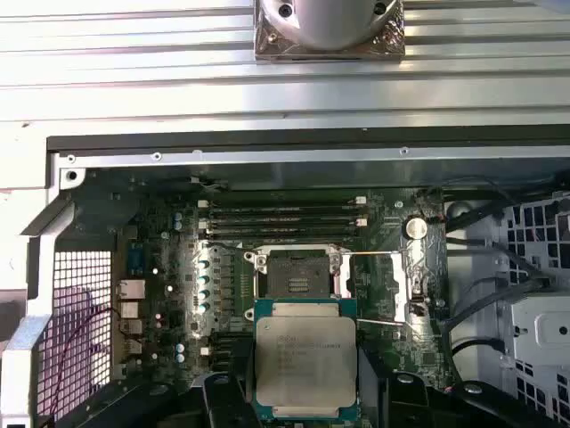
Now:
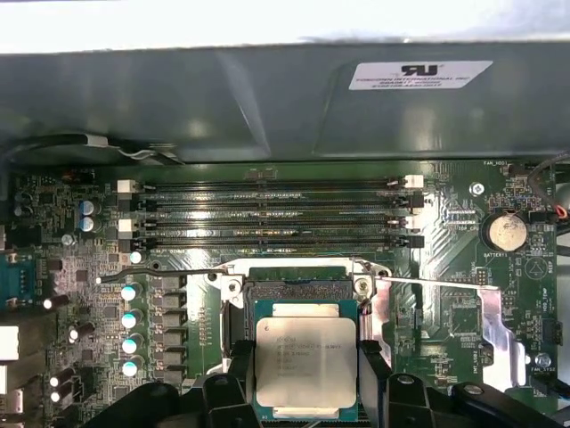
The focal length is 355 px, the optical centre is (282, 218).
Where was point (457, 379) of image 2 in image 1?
[392, 315]
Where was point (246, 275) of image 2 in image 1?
[268, 254]
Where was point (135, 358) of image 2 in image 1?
[204, 304]
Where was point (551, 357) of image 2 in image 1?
[445, 300]
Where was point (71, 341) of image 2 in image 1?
[165, 294]
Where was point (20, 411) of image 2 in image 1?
[140, 332]
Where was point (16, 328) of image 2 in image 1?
[144, 281]
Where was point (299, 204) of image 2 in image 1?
[298, 214]
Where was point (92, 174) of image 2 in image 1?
[178, 197]
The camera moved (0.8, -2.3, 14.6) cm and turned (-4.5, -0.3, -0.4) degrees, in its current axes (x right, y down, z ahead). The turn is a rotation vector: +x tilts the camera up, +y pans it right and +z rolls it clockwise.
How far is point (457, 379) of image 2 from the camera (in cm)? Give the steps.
Same point in image 1: (392, 315)
Lens distortion: small
Corrected for the turn = (392, 315) rotated by (4.5, 0.3, 0.4) degrees = (391, 286)
Parallax in y = 286 - 379 = -93 px
Pixels from centre = 286 - 218 = 68 px
Depth = (focal length × move down - pixels from centre × move ahead) / parallax = (355 × (-2.3) - 68 × 14.6) / (-93) = (-816.5 - 992.8) / (-93) = -1809.3 / (-93) = 19.5 cm
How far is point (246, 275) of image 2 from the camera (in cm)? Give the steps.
Same point in image 1: (268, 254)
Lens distortion: small
Corrected for the turn = (268, 254) rotated by (4.5, 0.3, 0.4) degrees = (270, 226)
Parallax in y = 226 - 275 = -49 px
Pixels from centre = 226 - 218 = 8 px
Depth = (focal length × move down - pixels from centre × move ahead) / parallax = (355 × (-2.3) - 8 × 14.6) / (-49) = (-816.5 - 116.8) / (-49) = -933.3 / (-49) = 19.0 cm
